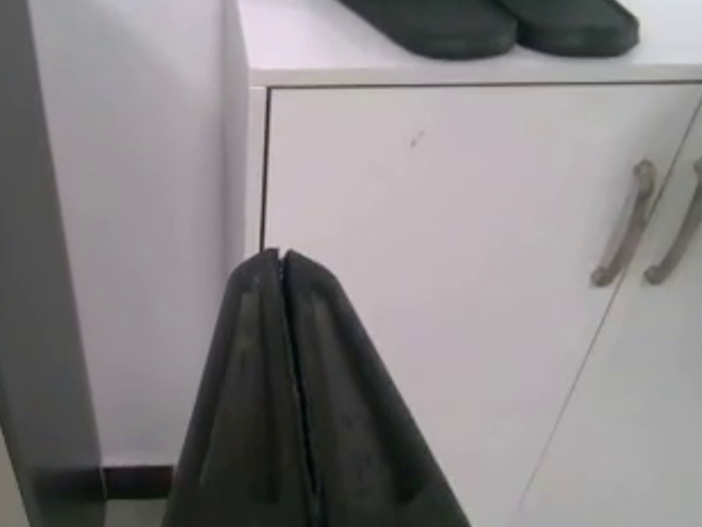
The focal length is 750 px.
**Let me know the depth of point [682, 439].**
62.2 centimetres, roughly.

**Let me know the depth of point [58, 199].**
65.4 centimetres, roughly.

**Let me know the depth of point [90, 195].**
67.3 centimetres, roughly.

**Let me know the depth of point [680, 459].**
63.9 centimetres, roughly.

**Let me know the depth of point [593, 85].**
41.9 centimetres, roughly.

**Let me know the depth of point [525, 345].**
51.9 centimetres, roughly.

